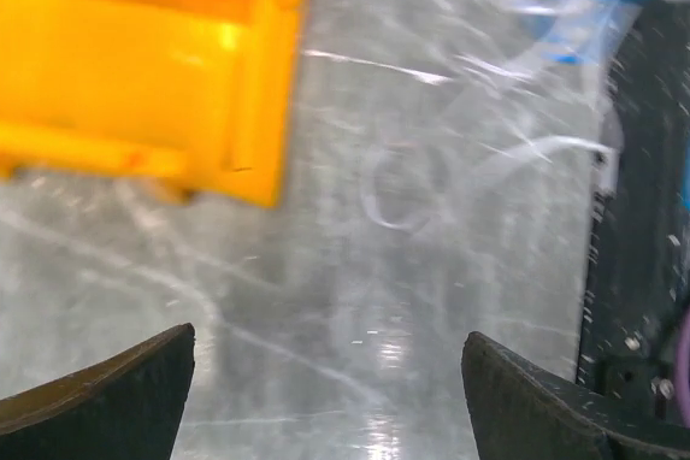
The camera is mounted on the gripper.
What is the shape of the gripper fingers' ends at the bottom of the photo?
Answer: Tapered and pointed
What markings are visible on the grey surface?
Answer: Pale streaks and small light spots
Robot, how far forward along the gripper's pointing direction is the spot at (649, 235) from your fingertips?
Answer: around 13.6 cm
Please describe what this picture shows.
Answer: The picture shows two dark gripper fingers above a scuffed grey surface, with part of an orange-yellow plastic object at the upper left, a translucent item at the upper right and a dark area along the right edge.
